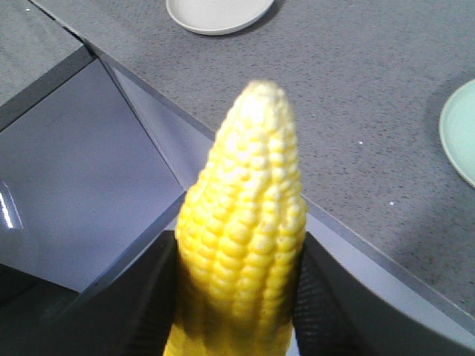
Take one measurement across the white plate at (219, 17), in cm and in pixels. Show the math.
Real size: about 15.1 cm
Edge pixels: (172, 17), (259, 17)
Apparent size = 259 - 172 = 87 px
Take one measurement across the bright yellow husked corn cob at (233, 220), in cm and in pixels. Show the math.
Real size: about 3.7 cm
Edge pixels: (179, 215), (304, 227)
Apparent size = sqrt((304 - 179)^2 + (227 - 215)^2) = 126 px
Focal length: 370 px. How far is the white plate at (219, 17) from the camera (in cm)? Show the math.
Depth = focal length * real size / apparent size = 370 * 15.1 / 87 = 64.2 cm
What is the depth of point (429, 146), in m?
0.457
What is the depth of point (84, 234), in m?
0.933
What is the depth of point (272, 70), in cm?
56.9
